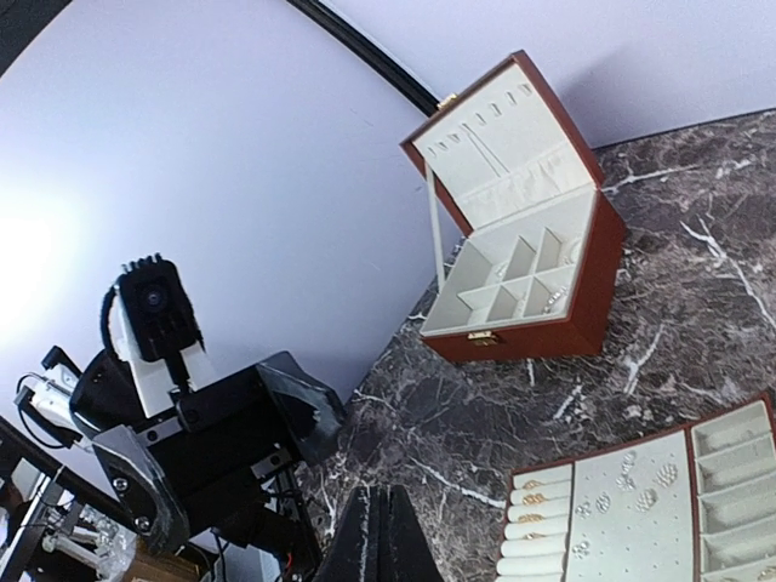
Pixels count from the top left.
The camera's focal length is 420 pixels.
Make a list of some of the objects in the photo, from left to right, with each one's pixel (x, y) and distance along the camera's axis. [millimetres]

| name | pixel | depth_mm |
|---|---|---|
| jewelry tray | [520, 269] | 505 |
| brown jewelry box | [534, 274] | 443 |
| silver earring | [580, 551] | 216 |
| silver earring | [583, 511] | 235 |
| silver earring | [603, 503] | 228 |
| silver earring | [625, 483] | 224 |
| silver earring | [628, 461] | 232 |
| silver earring | [646, 500] | 202 |
| silver earring | [666, 477] | 201 |

